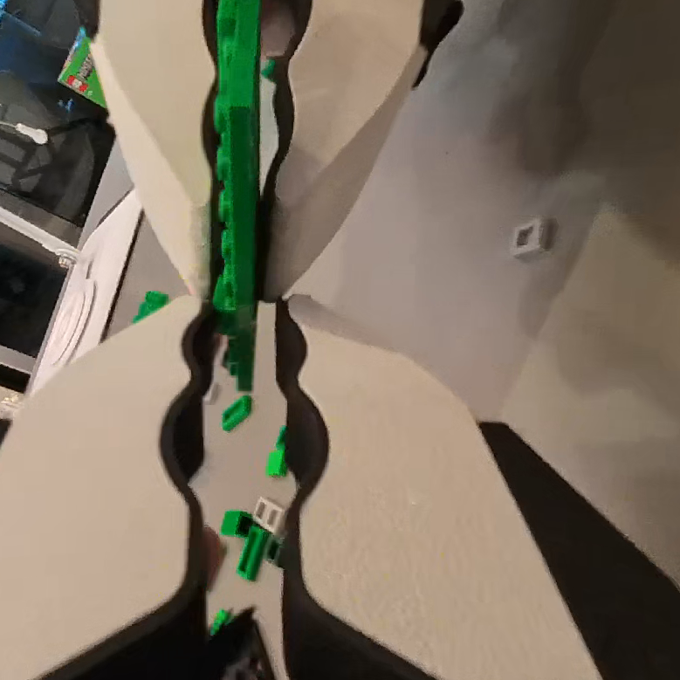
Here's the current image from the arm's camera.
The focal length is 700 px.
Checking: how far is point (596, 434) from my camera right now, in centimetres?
14.4cm, roughly.
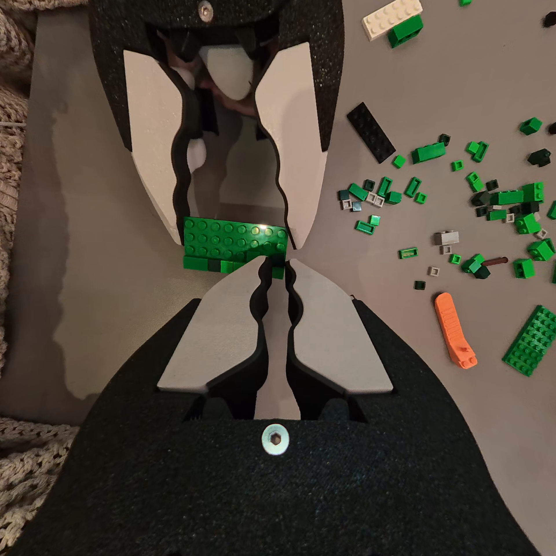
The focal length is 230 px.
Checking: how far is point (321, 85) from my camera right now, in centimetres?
10.1cm, roughly.
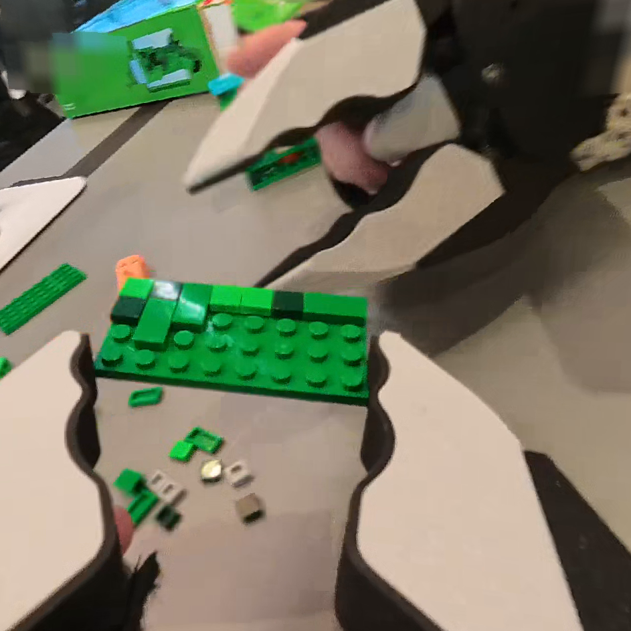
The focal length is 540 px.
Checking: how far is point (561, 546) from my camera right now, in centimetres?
7.7cm, roughly.
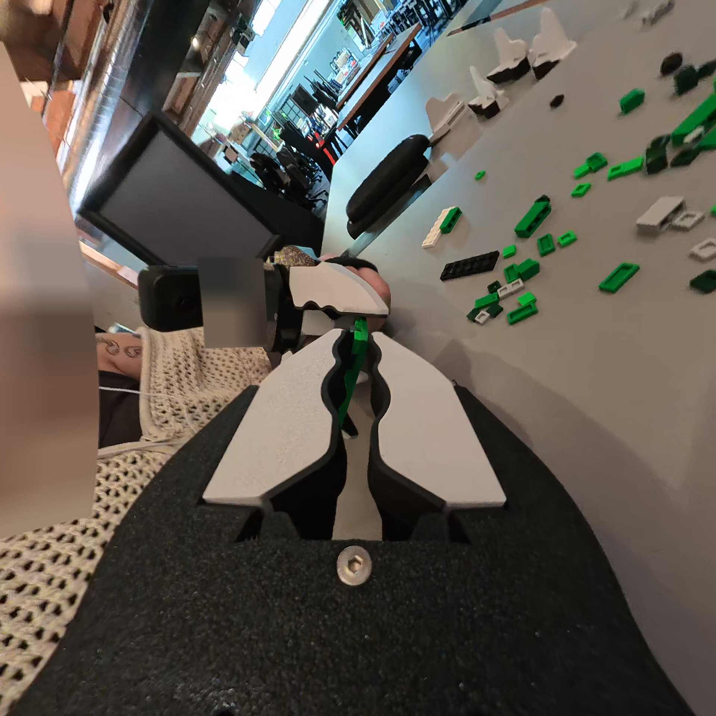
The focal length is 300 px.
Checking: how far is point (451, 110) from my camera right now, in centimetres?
51.2cm, roughly.
